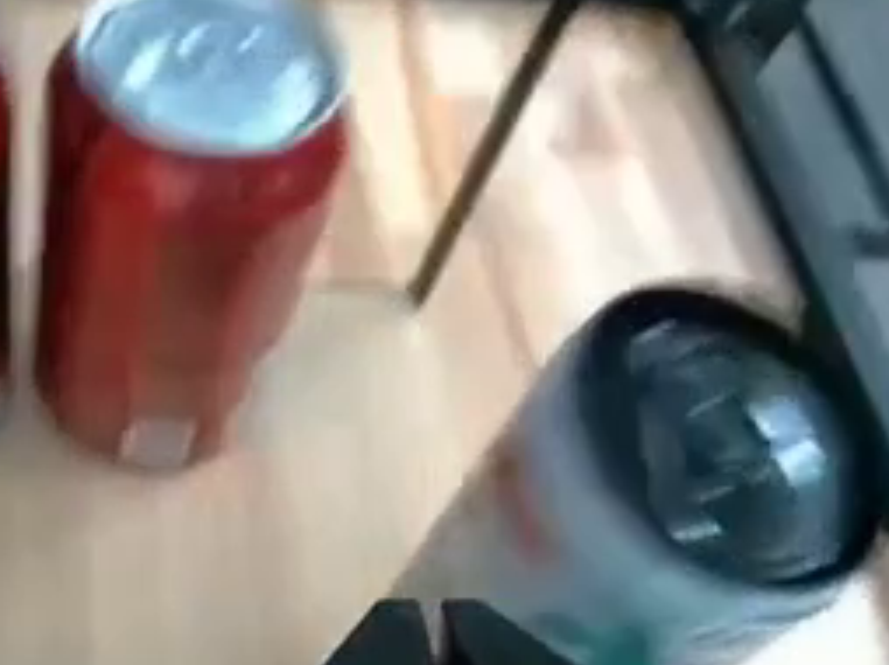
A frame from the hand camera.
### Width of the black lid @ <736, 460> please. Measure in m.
0.052 m.

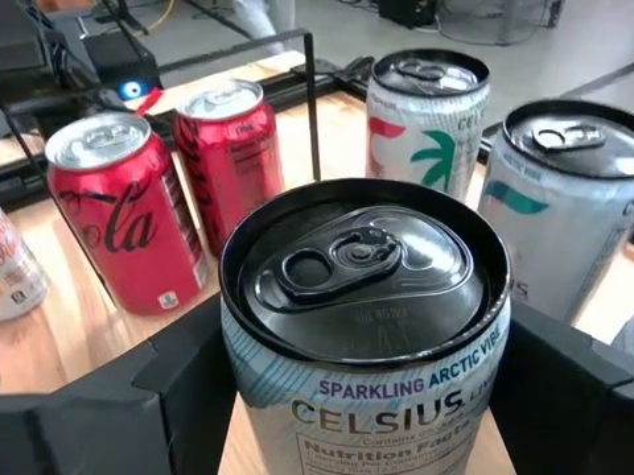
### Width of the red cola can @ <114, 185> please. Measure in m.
0.059 m.

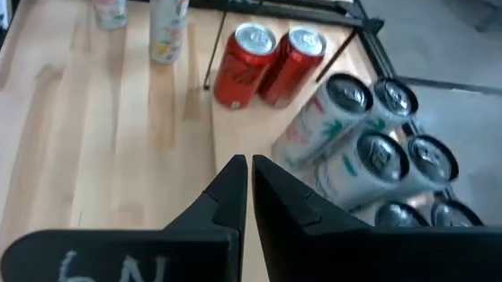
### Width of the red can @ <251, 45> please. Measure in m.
0.060 m.

